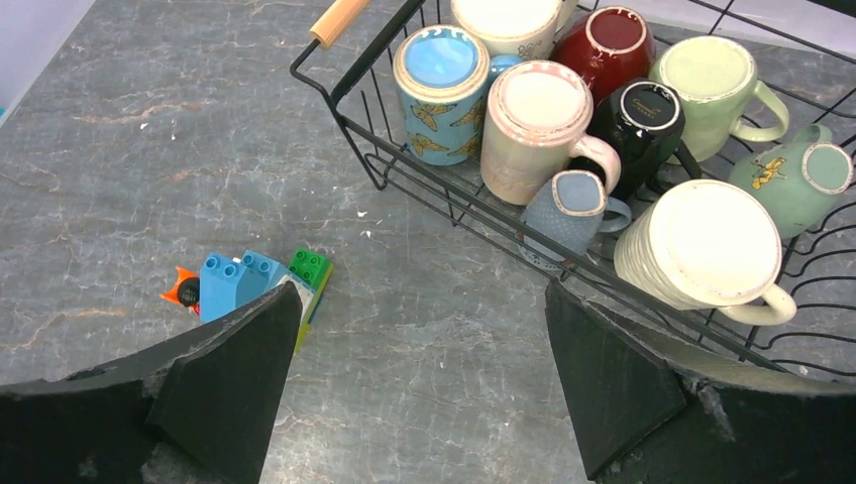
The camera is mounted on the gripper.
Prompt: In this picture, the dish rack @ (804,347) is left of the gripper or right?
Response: Right.

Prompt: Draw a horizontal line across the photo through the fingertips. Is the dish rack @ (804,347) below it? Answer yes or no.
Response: Yes.

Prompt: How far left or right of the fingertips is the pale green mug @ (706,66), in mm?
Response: 245 mm right.

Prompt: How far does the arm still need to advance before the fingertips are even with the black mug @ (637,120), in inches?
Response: 8.4 in.

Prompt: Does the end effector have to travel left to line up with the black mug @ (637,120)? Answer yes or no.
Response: No.

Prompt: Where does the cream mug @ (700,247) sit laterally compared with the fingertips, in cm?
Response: 20.9 cm right.

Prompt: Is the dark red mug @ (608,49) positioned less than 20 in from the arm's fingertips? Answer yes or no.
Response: Yes.

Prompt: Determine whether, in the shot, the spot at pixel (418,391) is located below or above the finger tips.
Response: Below.

